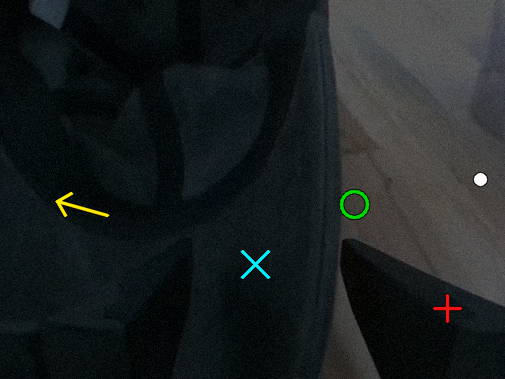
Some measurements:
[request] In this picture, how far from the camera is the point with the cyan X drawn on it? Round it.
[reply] 4 inches
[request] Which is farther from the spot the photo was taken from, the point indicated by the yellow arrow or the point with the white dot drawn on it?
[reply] the point with the white dot drawn on it
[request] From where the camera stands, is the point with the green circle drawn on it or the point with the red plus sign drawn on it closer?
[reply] the point with the red plus sign drawn on it
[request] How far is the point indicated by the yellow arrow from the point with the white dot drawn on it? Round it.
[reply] 8 inches
